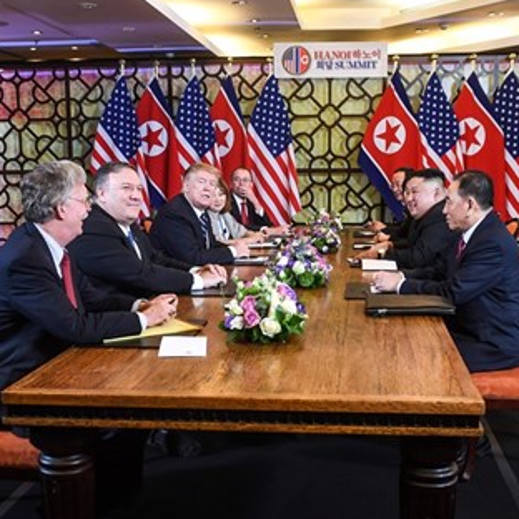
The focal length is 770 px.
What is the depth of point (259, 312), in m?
2.240
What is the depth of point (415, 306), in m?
2.704
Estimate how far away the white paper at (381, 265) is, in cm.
405.9
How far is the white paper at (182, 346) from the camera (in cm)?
217.4
